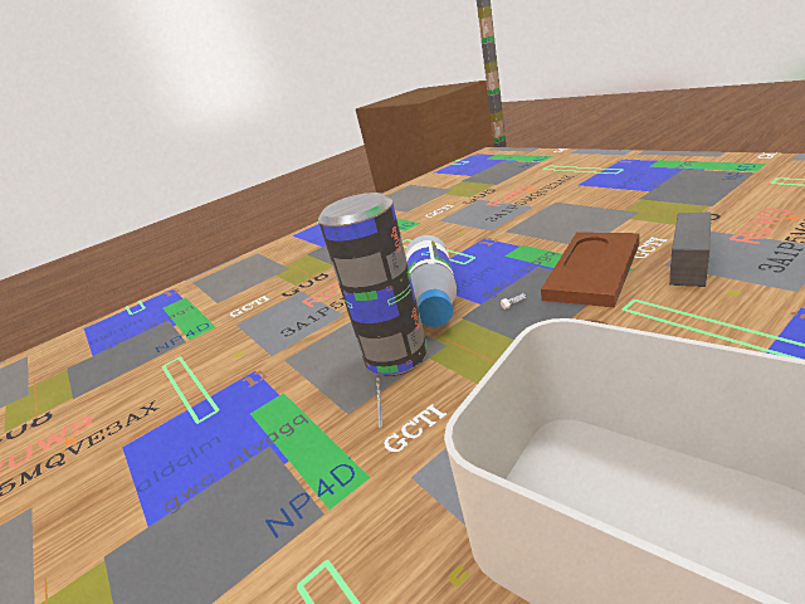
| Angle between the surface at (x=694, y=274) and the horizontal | 90 deg |
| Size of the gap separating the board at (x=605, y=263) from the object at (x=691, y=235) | 3.1 cm |
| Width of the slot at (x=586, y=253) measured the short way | 3.0 cm |
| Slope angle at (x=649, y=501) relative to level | 0 deg |
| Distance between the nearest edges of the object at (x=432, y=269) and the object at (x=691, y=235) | 17.6 cm |
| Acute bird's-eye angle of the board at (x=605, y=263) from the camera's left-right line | 58 deg |
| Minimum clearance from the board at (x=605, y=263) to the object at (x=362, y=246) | 11.3 cm |
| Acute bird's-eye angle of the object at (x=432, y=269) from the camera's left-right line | 89 deg |
